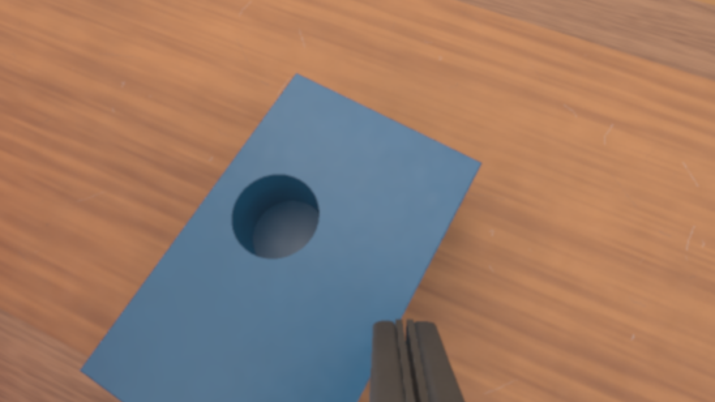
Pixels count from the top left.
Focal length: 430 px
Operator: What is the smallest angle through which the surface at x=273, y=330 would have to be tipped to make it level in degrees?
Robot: 0
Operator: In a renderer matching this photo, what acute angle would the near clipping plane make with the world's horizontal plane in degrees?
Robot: 19
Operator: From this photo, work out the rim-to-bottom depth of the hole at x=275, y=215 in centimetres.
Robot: 2.8
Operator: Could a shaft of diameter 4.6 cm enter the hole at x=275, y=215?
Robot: No
